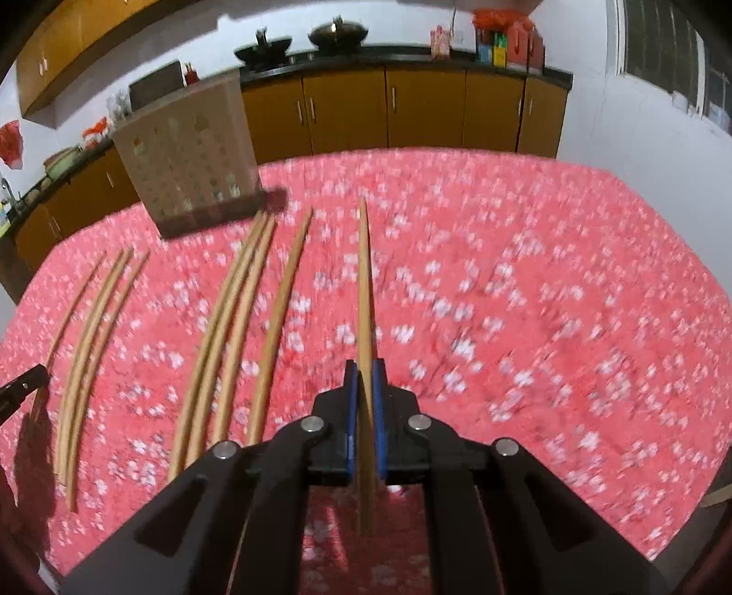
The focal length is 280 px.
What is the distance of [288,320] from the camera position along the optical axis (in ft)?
0.57

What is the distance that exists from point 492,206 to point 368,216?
128mm

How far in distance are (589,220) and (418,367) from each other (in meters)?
0.28

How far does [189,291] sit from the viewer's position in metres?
0.20

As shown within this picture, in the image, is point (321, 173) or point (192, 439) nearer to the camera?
point (192, 439)

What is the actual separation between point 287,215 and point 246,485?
241 millimetres

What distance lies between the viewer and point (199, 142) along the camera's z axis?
192 mm

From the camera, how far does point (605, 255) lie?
20.2 cm

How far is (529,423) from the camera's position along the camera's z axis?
4.65 inches

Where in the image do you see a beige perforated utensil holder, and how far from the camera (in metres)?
(191,154), 0.198 metres

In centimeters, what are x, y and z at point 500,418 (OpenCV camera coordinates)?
(6.8, 6.1, 12.3)

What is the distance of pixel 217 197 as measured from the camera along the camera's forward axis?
24.1cm

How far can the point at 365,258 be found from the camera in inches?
7.79

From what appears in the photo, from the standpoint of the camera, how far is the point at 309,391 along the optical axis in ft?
0.46

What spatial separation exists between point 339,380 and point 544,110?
1895 millimetres

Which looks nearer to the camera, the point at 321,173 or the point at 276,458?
the point at 276,458

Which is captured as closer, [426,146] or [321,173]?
[321,173]

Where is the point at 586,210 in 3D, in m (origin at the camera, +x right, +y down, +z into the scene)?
(0.277, -0.110, 0.263)
